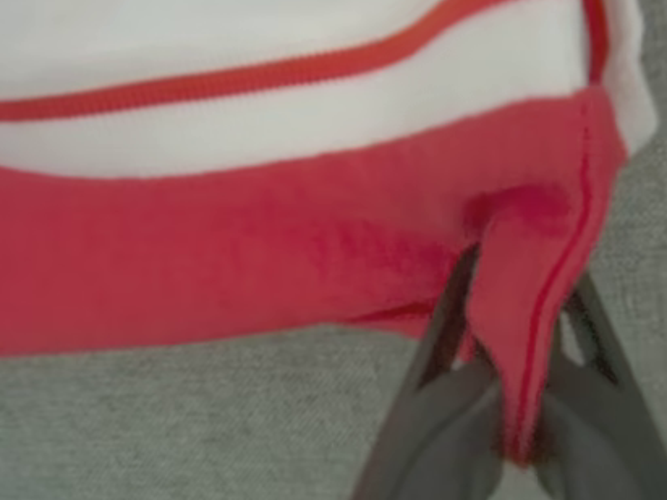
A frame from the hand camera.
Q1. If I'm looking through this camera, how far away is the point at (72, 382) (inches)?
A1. 6.1in

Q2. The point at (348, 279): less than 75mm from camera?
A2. No

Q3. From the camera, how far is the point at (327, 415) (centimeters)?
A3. 13.8cm

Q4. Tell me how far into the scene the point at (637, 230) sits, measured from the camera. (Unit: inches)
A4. 4.3in

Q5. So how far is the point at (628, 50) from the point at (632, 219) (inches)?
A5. 0.9in

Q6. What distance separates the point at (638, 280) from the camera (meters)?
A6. 0.112m

